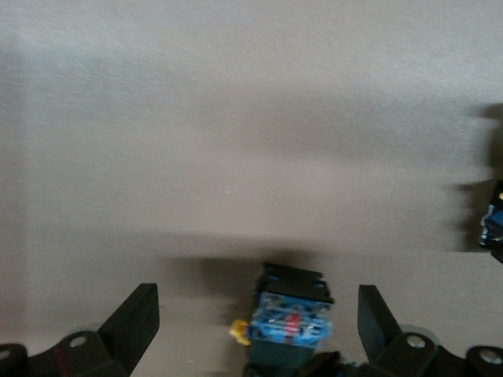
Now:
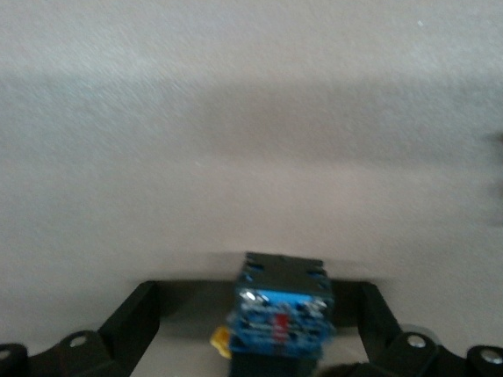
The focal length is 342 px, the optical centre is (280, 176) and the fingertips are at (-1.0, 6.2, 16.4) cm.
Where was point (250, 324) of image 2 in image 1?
[270, 320]
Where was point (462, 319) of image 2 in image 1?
[418, 319]
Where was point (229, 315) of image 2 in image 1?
[253, 312]
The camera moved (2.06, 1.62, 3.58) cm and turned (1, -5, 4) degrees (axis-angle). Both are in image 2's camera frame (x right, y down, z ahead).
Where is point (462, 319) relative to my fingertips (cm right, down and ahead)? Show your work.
In image 1: (418, 319)
Lens distortion: small
With the camera's turn undone = (418, 319) rotated by (-1, 5, -4) degrees = (466, 321)
Shift in x = 466 - 462 = 4 px, too small to triangulate
Estimated depth ≈ 14.5 cm
Right of the camera = (x - centre x) · depth / focal length = (462 - 280) · 14.5 / 342 = 7.7 cm
Down from the camera = (y - centre y) · depth / focal length = (319 - 176) · 14.5 / 342 = 6.1 cm
Offset = (right, down, depth) - fingertips = (7.7, 6.1, 14.5) - (-1.0, 6.2, 16.4) = (8.7, -0.1, -1.9) cm
Is that point where the fingertips would close? no
